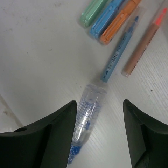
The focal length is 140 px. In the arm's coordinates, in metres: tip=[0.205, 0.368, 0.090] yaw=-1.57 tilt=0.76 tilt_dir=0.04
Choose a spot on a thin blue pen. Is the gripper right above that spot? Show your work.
Thin blue pen: pixel (119, 52)
Where the gripper would land: (102, 92)
Gap right in the picture ~ 0.025 m
Gap up in the picture ~ 0.058 m
Picture right, in the arm's axes = (cos(yaw), sin(yaw)) = (cos(-1.57), sin(-1.57)) = (0.001, -1.000)
Picture up, in the arm's axes = (-sin(yaw), cos(yaw)) = (1.000, 0.001)
Move = gap right * picture right + gap up * picture up = 0.025 * (0.001, -1.000) + 0.058 * (1.000, 0.001) = (0.058, -0.025) m
Goal = tip + move = (0.205, 0.368) + (0.058, -0.025) = (0.263, 0.343) m
Distance to move = sqrt(0.058**2 + (-0.025)**2) = 0.063 m
Lined up (within 0.02 m)? 0.063 >= 0.02, so no
